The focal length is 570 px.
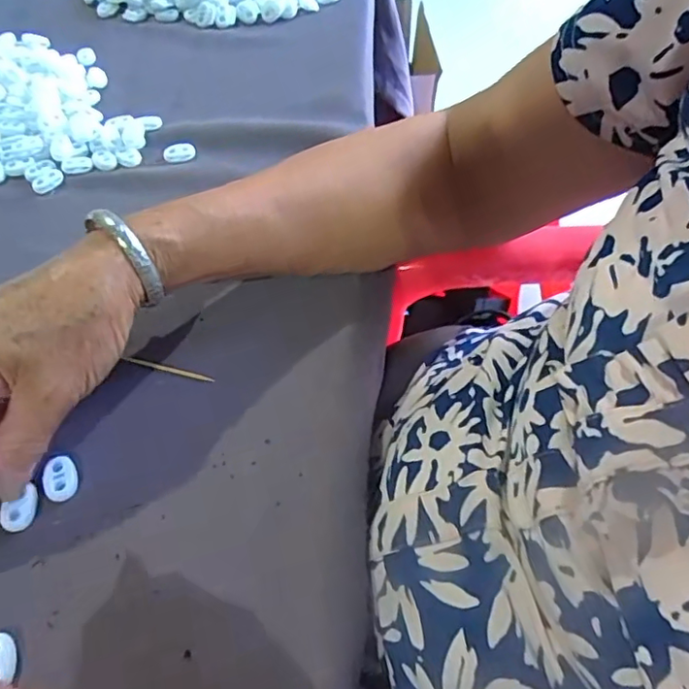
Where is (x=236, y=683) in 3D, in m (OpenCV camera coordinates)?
(-0.043, 0.134, 0.230)

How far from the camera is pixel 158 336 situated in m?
0.323

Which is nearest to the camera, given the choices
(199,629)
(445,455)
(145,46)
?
(199,629)

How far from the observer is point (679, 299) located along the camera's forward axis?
0.182 meters

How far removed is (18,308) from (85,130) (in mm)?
239

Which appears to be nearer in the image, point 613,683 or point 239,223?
point 613,683

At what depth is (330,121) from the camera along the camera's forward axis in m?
0.433

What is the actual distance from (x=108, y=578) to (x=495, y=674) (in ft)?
0.542

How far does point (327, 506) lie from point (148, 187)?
262 mm

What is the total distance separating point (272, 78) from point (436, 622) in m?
0.409

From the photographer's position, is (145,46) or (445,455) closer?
(445,455)

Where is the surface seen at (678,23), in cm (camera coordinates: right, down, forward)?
(12.5, -12.1, 21.9)

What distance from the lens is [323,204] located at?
305mm

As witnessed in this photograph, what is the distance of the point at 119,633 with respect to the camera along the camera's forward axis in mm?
242

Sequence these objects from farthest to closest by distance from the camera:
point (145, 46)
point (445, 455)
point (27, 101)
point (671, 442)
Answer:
point (145, 46) > point (27, 101) > point (445, 455) > point (671, 442)

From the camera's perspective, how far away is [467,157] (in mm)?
319

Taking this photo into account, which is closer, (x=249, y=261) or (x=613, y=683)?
(x=613, y=683)

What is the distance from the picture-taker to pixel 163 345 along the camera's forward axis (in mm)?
321

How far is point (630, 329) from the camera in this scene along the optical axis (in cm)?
20.6

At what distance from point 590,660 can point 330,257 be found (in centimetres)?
21.4

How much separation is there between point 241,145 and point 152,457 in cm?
24.5

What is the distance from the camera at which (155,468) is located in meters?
0.283

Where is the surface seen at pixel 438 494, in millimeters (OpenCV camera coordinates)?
(40, 66, 258)
